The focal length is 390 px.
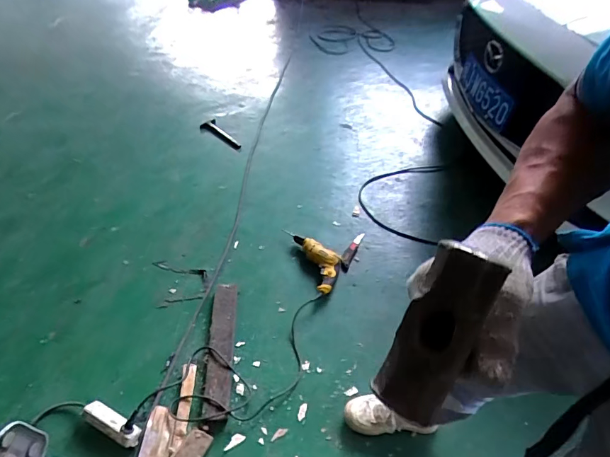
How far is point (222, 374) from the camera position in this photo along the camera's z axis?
117.7 cm

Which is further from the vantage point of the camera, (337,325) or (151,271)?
(151,271)

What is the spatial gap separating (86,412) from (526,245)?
1.22 m

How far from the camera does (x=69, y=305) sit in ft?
4.67

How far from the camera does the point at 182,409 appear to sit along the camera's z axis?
1.12 meters

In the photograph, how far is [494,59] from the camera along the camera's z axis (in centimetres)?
141.5

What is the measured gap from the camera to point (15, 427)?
0.62 meters

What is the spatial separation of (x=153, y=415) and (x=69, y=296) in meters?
0.62

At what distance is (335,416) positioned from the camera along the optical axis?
1.14m

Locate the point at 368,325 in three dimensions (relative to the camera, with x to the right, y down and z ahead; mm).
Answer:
(213, 327, 1334)

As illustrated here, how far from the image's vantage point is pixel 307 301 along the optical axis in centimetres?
136.5

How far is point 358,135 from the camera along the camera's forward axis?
2.09m

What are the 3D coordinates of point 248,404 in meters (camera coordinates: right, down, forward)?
(-0.166, 0.514, 1.154)

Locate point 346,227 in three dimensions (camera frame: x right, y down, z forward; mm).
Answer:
(168, -4, 1612)

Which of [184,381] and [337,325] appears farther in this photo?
[337,325]

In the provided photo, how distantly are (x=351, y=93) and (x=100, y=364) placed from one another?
200.1 centimetres

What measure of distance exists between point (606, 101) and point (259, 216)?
1.42 m

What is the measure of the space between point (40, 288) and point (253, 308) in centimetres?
83.5

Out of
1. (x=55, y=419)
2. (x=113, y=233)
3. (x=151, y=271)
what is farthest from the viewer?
(x=113, y=233)

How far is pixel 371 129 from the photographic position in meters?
2.08

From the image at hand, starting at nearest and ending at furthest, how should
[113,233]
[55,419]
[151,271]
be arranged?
1. [55,419]
2. [151,271]
3. [113,233]

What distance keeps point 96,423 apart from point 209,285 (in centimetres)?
53.8

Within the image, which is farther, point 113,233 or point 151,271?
point 113,233
